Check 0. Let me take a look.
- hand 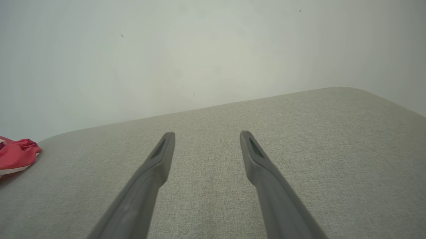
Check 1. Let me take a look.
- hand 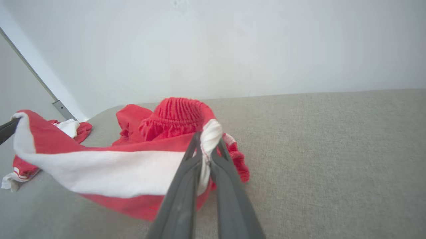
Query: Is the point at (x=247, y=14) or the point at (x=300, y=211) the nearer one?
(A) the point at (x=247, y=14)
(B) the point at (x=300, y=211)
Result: (B)
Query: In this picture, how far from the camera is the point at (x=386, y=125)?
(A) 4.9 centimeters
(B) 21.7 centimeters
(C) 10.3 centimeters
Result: (B)
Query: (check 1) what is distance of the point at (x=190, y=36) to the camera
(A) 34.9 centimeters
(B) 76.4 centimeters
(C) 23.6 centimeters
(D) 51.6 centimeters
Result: (D)
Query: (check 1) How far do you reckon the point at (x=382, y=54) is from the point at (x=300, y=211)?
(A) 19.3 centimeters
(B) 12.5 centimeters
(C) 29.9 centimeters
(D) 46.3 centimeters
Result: (D)
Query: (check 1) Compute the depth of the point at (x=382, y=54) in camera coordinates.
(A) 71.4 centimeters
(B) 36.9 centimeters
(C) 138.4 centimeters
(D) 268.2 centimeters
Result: (B)
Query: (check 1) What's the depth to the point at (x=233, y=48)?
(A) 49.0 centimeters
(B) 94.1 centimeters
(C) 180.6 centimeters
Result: (A)
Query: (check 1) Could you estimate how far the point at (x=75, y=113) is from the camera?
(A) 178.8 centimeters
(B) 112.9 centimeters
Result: (B)
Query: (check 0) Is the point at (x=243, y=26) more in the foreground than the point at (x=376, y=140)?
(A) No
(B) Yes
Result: (A)
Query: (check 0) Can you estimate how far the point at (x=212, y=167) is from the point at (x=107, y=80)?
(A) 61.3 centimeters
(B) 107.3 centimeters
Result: (A)
